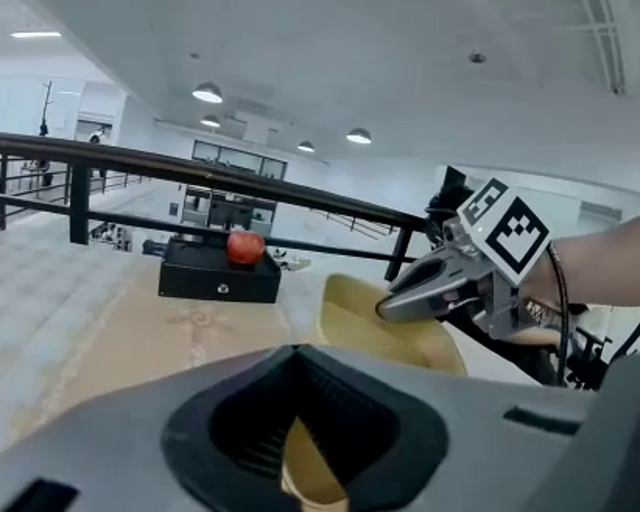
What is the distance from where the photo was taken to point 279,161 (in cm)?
657.2

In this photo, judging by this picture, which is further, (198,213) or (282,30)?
(198,213)

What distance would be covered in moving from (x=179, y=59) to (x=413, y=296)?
534.8 cm

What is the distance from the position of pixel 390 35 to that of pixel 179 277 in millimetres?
3938

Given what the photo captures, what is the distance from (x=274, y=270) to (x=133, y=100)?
19.260 ft

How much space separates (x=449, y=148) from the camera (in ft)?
14.158

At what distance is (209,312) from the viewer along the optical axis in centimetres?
40.5

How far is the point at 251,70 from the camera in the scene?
11.701 feet

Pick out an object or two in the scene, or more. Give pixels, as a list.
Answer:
- yellow strip [315,508]

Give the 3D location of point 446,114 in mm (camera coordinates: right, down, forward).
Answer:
(2441, -2581, 3737)

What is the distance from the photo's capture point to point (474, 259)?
21.8 centimetres

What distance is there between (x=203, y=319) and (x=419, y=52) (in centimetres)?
417.1

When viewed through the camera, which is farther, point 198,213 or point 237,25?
point 198,213

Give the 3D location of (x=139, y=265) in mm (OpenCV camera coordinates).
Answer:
(-417, 31, 456)

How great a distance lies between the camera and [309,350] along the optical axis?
0.344ft

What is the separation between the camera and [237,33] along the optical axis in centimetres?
257.3

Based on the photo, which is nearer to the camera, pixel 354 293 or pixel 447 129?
pixel 354 293

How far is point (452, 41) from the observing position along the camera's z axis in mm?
2240
